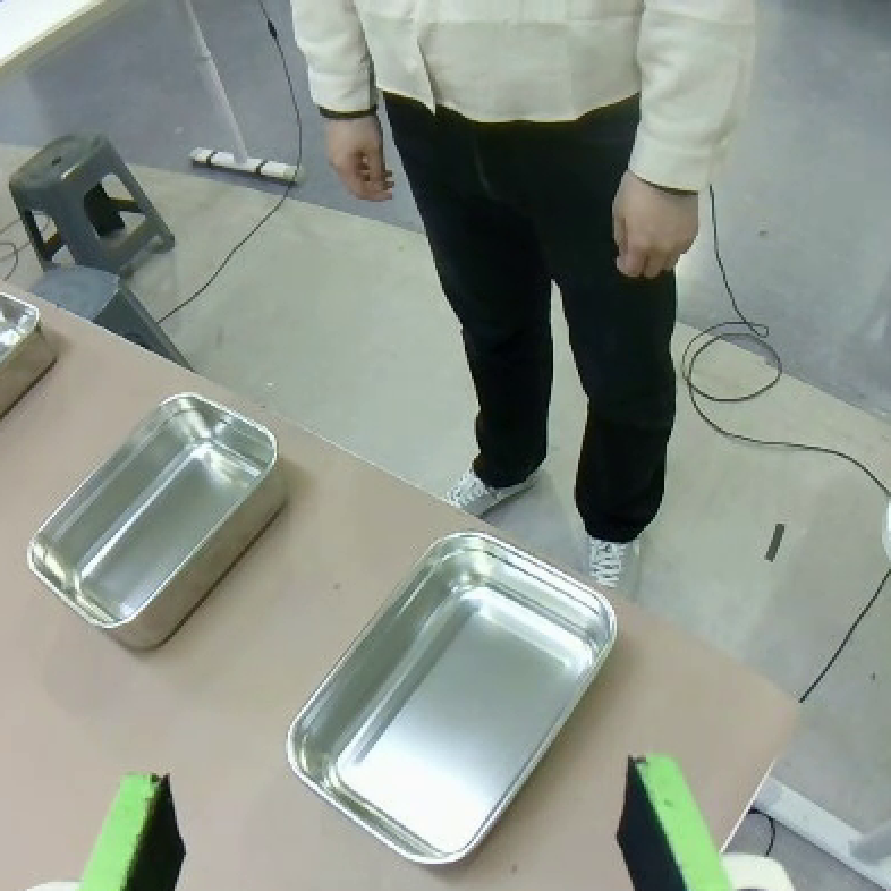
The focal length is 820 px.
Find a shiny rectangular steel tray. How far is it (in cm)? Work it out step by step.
Location: (438, 713)
Edge pixels: (358, 821), (546, 565)
Apparent size = √((546 - 358)² + (821 - 565)²) = 318 px
True size ≈ 19.0 cm
Distance = focal length × true size / apparent size = 820 × 19.0 / 318 = 49.0 cm
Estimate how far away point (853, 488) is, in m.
1.47
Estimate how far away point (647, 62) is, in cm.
59.5
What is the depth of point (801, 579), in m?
1.41
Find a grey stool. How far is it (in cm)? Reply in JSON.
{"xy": [62, 182], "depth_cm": 193.5}
